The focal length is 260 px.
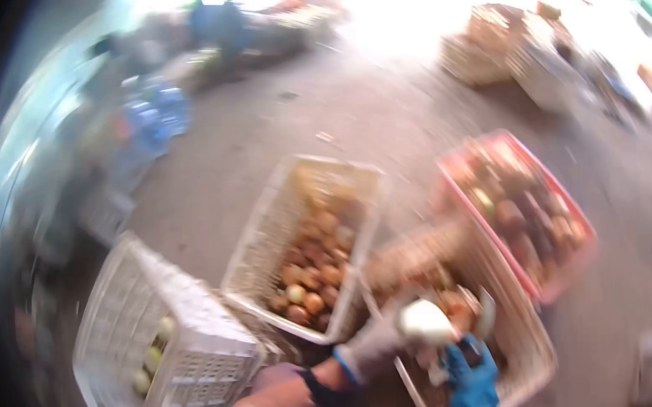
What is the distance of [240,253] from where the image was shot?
0.715 meters

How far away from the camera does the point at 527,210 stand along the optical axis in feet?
1.854

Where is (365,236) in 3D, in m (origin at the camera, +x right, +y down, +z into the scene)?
(0.103, 0.086, 0.671)

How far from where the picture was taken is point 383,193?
2.394ft

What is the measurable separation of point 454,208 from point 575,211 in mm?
432

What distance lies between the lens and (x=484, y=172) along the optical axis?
0.666m

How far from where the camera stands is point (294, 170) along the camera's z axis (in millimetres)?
817

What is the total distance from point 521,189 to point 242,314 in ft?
2.913

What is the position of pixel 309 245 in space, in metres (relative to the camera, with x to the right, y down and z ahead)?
(-0.060, 0.147, 0.896)

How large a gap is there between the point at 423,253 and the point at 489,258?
0.205 meters

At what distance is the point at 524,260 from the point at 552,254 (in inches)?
4.10

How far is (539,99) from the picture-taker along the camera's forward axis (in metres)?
1.059

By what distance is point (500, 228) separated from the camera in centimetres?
60.0

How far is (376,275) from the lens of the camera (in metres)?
0.772

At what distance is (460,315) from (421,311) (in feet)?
0.232

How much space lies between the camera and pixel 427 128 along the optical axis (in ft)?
3.796

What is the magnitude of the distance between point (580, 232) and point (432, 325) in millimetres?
665

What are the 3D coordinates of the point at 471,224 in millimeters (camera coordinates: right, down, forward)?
(385, 56, 605)
